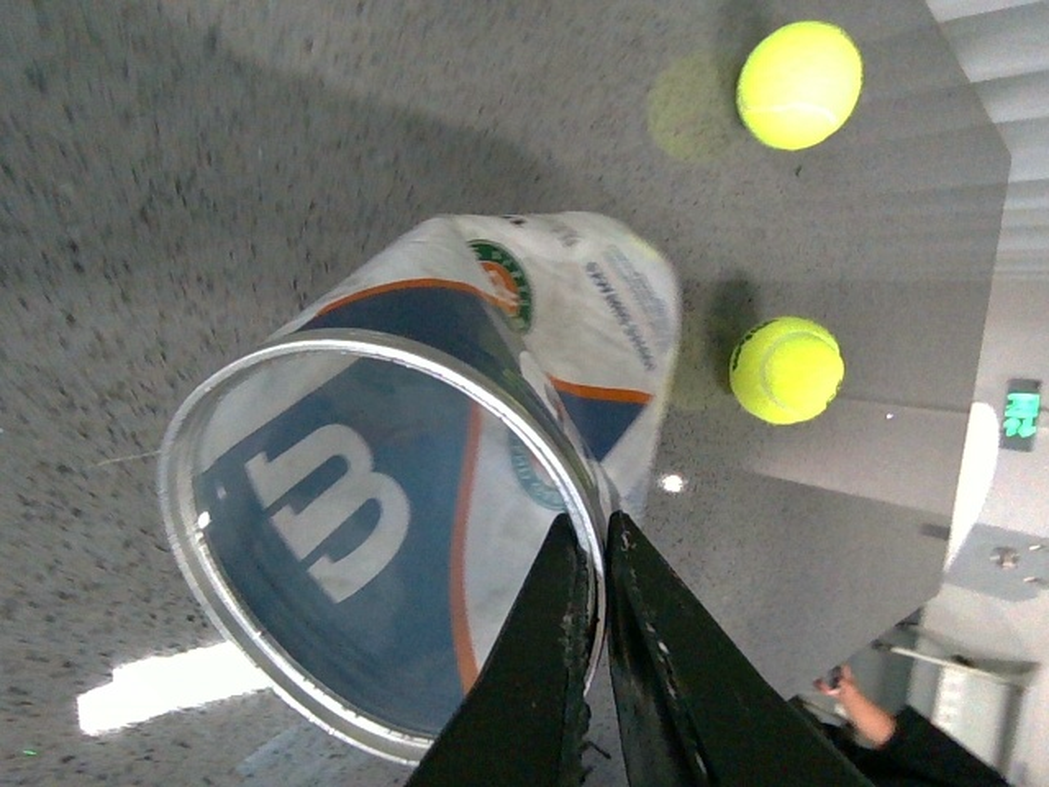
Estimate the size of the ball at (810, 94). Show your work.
Actual span ≈ 6.6 cm
Edges: (760, 44), (841, 125)
Span in the image = √((841 − 760)² + (125 − 44)²) = 115 px
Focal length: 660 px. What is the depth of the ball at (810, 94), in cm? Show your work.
Depth = focal length × actual span / span in the image = 660 × 6.6 / 115 = 37.9 cm
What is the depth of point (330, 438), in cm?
12.8
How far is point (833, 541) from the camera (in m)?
0.616
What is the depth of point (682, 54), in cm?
35.7
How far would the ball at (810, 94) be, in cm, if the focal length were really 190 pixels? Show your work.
Depth = focal length × actual span / span in the image = 190 × 6.6 / 115 = 10.9 cm
